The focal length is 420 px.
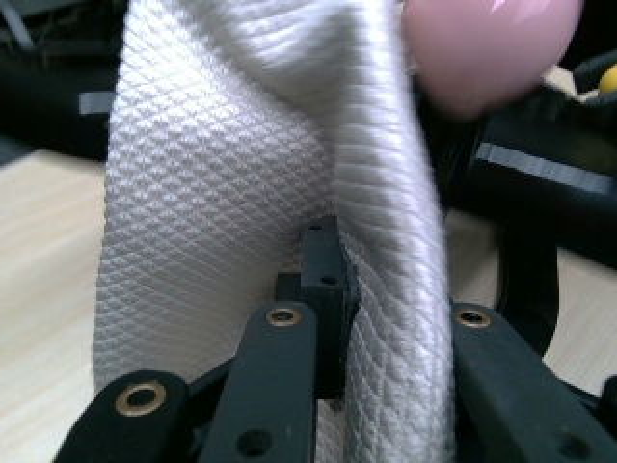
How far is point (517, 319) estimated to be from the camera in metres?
0.307

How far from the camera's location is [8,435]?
26.2 cm

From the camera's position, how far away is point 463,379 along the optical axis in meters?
0.063

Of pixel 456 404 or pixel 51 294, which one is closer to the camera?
pixel 456 404

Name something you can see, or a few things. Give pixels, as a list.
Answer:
- pink ball (490, 49)

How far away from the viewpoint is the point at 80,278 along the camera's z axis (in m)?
0.330

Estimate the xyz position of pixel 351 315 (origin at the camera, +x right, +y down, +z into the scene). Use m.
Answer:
(0.008, 0.016, 0.079)

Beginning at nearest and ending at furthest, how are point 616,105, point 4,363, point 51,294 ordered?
1. point 616,105
2. point 4,363
3. point 51,294

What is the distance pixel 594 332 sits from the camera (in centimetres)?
31.1

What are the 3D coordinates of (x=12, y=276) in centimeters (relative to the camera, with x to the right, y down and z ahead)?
(-23.3, 3.6, 33.1)

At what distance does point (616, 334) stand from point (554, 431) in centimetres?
33.6

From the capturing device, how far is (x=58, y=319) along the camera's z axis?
1.016ft

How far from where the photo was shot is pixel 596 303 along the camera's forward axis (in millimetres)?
326

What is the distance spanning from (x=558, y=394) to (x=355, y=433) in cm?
3.1

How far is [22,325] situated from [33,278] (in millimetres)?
39

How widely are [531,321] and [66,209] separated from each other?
0.395 meters

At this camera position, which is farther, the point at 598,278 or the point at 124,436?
the point at 598,278

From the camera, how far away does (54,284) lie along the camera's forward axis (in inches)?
12.86
